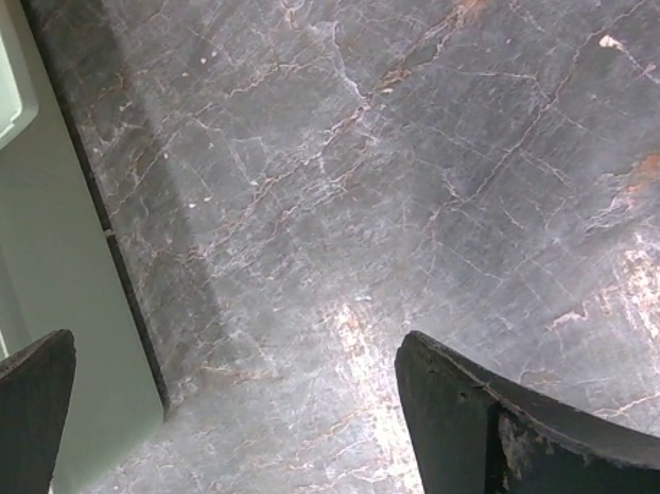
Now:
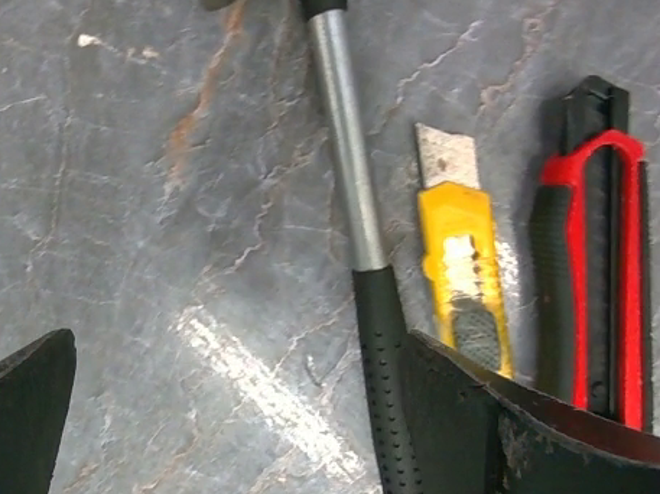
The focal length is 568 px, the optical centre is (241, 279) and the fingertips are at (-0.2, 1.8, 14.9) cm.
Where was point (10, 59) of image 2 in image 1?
[520, 34]
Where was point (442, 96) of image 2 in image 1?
out of view
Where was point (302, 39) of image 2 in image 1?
out of view
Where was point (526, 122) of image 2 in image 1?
out of view
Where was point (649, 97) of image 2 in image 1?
out of view
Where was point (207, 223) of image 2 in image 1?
[637, 249]
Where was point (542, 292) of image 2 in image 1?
out of view
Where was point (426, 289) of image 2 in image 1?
out of view
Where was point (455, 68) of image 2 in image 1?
out of view
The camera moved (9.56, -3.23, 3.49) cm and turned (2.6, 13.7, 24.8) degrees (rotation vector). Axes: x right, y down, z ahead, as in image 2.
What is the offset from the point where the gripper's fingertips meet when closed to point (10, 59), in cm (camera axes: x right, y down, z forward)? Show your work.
Same point in image 1: (520, 34)
Lens distortion: small
With the camera's turn undone = (520, 34) rotated by (-2.6, -13.7, -24.8) degrees = (257, 18)
Disparity in x = 257 - 10 = 247 px
Pixels from centre = 257 - 241 = 16 px
Depth = (focal length * move right - pixels from centre * move ahead) / disparity = (568 * 9.56 - 16 * 3.49) / 247 = (5430.08 - 55.84) / 247 = 5374.24 / 247 = 21.8 cm
Right of the camera = (x - centre x) * depth / focal length = (10 - 241) * 21.8 / 568 = -8.9 cm
Down from the camera = (y - centre y) * depth / focal length = (59 - 279) * 21.8 / 568 = -8.4 cm
Offset = (right, down, depth) - fingertips = (-8.9, -8.4, 21.8) - (-0.2, 1.8, 14.9) = (-8.7, -10.2, 6.9) cm
Between the fingers? no
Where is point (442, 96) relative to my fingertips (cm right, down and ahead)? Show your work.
Same point in image 1: out of view, so can't triangulate
Depth: about 18.8 cm
Right of the camera = (x - centre x) * depth / focal length = (442 - 241) * 18.8 / 568 = 6.7 cm
Down from the camera = (y - centre y) * depth / focal length = (96 - 279) * 18.8 / 568 = -6.1 cm
Offset = (right, down, depth) - fingertips = (6.7, -6.1, 18.8) - (-0.2, 1.8, 14.9) = (6.9, -7.9, 3.9) cm
Between the fingers? no
